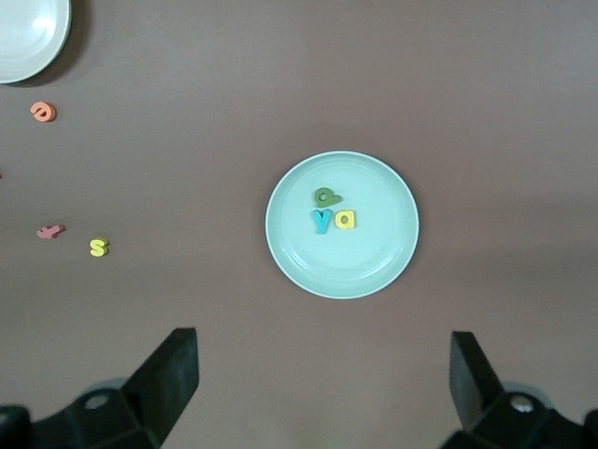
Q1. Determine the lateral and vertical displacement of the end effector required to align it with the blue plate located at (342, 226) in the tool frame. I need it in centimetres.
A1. left: 0.3 cm / down: 4.4 cm

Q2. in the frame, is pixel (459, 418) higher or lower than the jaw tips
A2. lower

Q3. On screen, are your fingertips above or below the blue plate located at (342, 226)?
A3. below

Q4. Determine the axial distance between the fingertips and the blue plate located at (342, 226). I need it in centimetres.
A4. 41.0 cm

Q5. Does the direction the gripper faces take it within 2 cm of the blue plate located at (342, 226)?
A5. nope

